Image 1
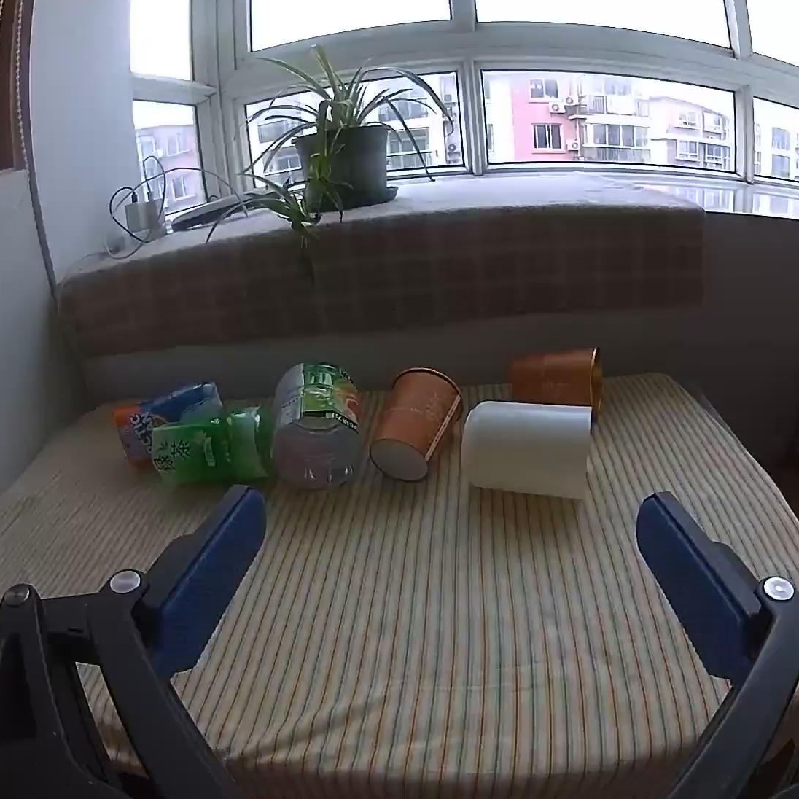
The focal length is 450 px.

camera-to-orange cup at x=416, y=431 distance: 36.8cm
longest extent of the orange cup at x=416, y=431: 10.5cm
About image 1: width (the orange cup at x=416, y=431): 5.8cm
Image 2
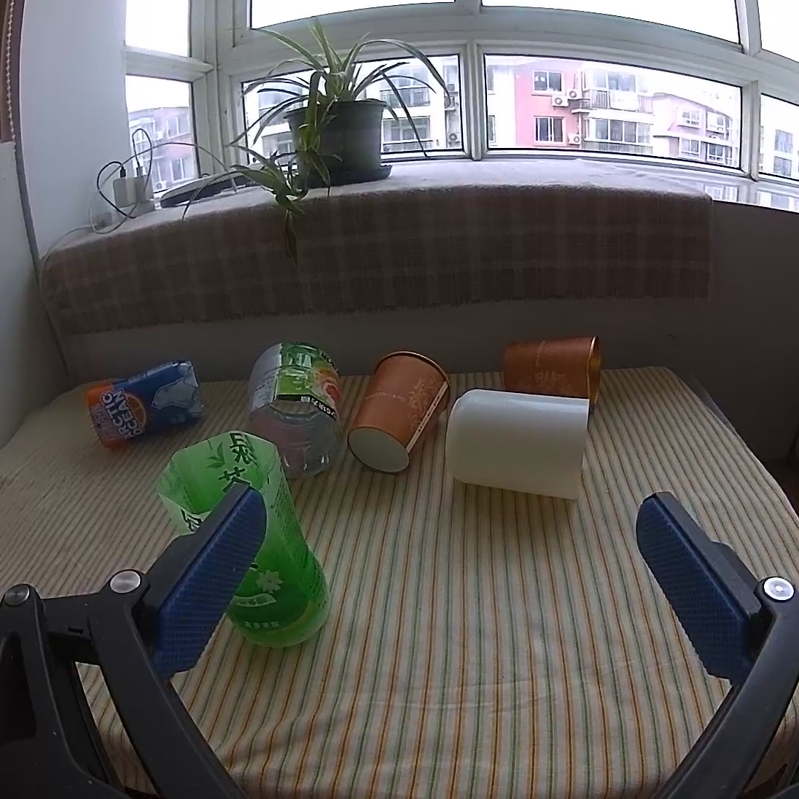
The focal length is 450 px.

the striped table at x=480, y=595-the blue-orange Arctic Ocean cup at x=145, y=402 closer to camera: The striped table
